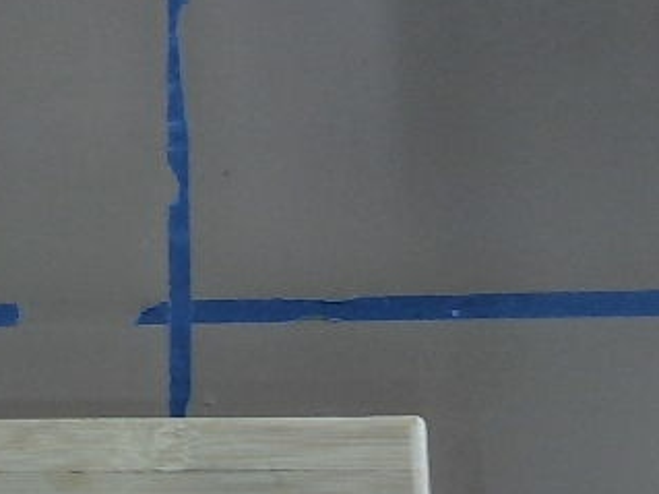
The camera sees the spot at (222, 238) at a depth of 400 millimeters.
The spot at (360, 100) is at a depth of 393 millimeters.
The range from the camera to the spot at (542, 133) is 380 millimeters.
The range from the camera to the spot at (653, 46) is 375 millimeters.
The direct distance between the spot at (222, 238) and the spot at (360, 100) works out to 82 millimeters.
The spot at (343, 195) is at a depth of 392 millimeters.
The depth at the spot at (583, 275) is 375 millimeters.
